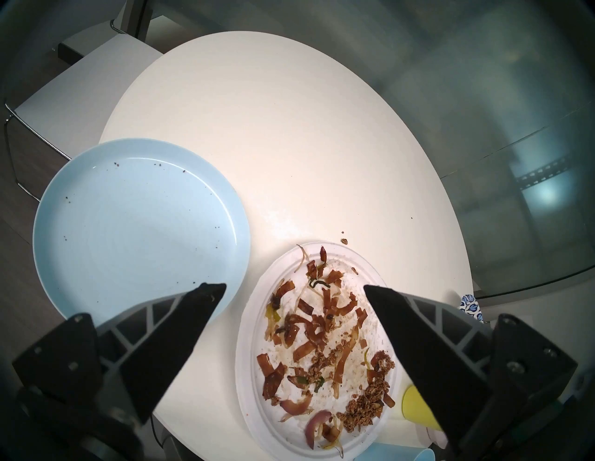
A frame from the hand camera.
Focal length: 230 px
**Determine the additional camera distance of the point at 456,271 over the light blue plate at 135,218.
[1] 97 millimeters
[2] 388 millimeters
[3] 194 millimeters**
[2]

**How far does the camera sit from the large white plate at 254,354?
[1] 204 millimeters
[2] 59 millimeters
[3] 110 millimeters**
[1]

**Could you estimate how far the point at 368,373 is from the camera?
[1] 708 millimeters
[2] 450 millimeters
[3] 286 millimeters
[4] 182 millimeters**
[3]

